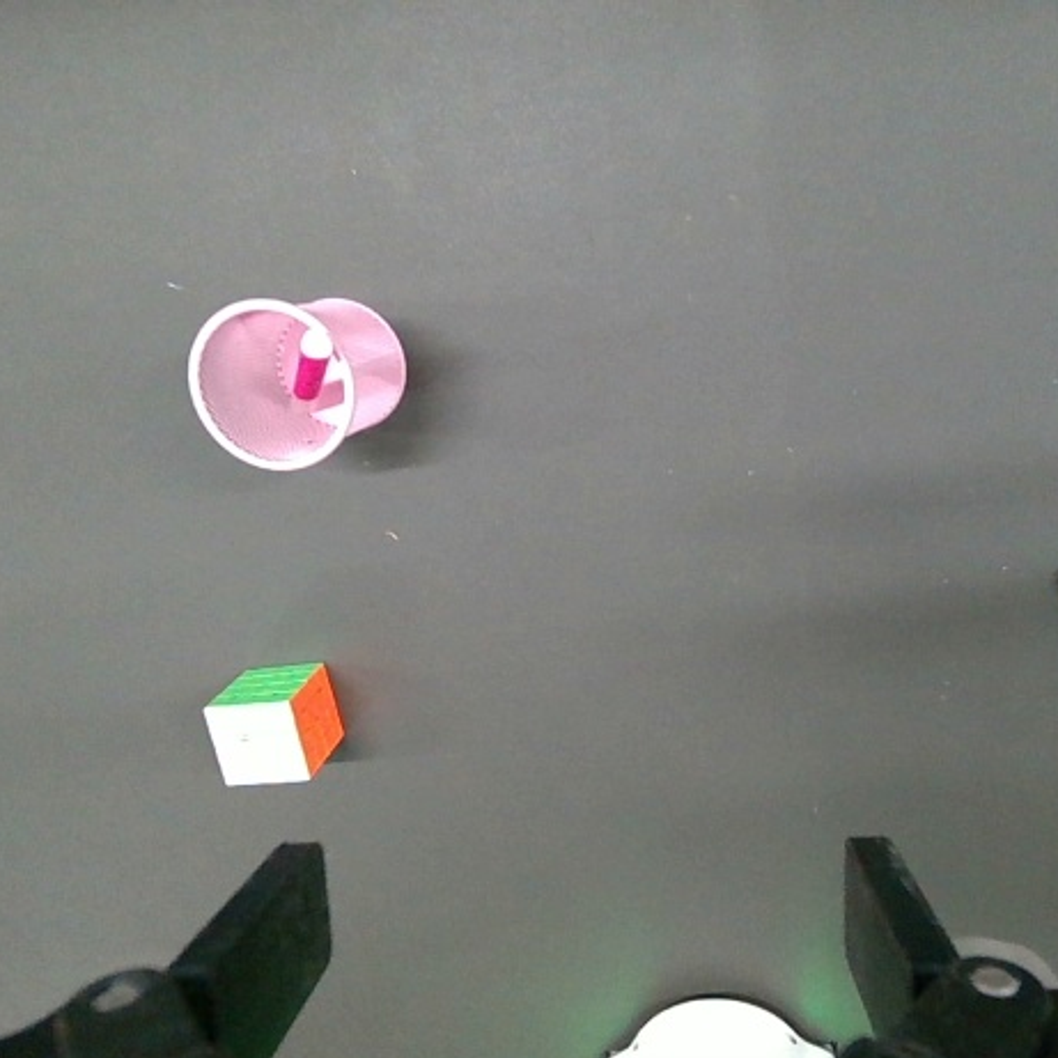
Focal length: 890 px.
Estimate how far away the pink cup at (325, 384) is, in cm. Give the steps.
Physical span ≈ 12.2 cm
Opposite edges: (189, 384), (405, 384)
Span in pixels = 405 − 189 = 216 px
Distance = focal length × physical span ÷ span in pixels = 890 × 12.2 ÷ 216 = 50.3 cm
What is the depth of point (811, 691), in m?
0.61
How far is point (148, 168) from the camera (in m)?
0.53
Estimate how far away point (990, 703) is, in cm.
60.4
